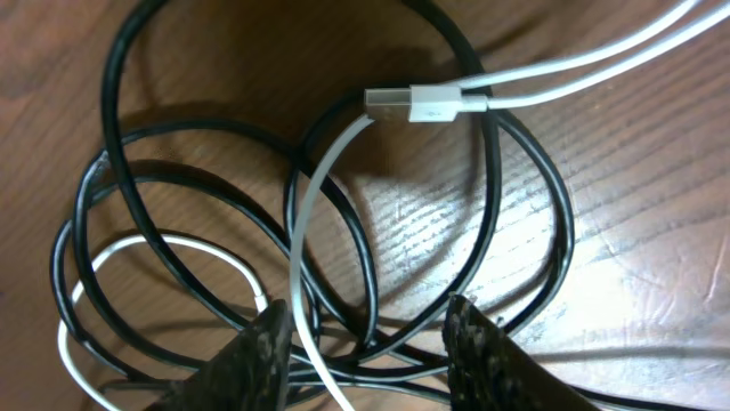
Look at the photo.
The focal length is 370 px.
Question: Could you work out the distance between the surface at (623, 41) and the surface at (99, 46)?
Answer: Roughly 16.8cm

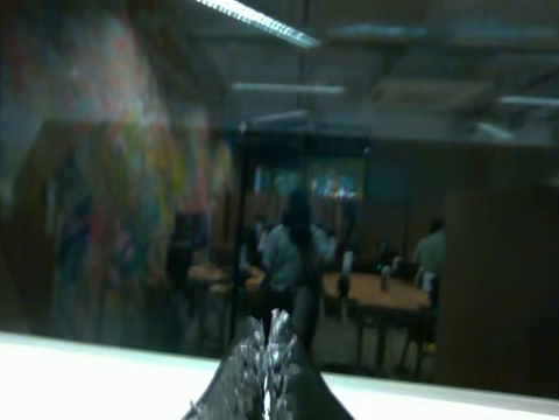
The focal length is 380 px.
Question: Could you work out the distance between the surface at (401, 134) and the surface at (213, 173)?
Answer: Roughly 33.3cm

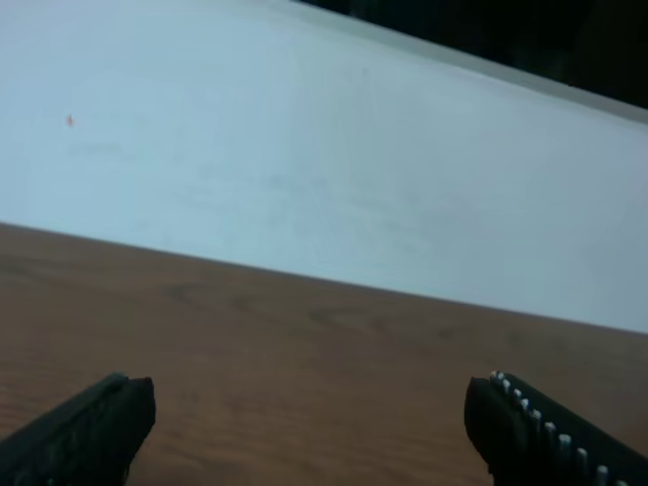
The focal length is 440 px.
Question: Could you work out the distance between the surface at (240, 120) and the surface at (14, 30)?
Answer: Roughly 28.2cm

